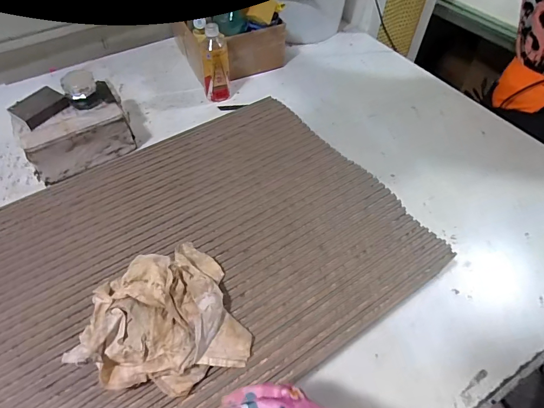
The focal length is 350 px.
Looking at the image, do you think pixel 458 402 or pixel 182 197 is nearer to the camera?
pixel 458 402

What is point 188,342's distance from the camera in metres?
0.443

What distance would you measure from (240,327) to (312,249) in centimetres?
17.8

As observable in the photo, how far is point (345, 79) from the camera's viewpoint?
3.212ft

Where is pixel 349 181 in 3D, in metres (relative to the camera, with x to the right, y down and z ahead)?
(0.145, -0.042, 0.671)

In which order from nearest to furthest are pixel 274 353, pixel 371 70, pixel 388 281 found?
pixel 274 353, pixel 388 281, pixel 371 70

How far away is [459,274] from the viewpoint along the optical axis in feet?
2.124

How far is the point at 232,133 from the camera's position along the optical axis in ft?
2.415

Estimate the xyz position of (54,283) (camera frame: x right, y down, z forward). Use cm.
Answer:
(-33.8, 12.3, 51.8)

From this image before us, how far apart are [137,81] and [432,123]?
784 mm

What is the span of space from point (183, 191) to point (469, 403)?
55.1cm

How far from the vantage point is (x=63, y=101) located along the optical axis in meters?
0.715

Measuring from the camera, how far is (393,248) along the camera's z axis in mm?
589

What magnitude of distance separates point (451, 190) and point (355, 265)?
1.085 ft

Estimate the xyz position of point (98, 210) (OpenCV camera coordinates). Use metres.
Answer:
(-0.308, 0.012, 0.598)

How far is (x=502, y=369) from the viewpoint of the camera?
55.2cm

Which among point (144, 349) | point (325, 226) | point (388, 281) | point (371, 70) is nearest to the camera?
point (144, 349)

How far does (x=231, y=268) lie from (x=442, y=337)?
353 mm

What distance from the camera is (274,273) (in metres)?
0.551

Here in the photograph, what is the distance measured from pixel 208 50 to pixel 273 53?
22.8cm

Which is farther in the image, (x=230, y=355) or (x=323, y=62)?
(x=323, y=62)

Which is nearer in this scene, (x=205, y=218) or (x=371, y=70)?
(x=205, y=218)

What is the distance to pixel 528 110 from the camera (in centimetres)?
92.8
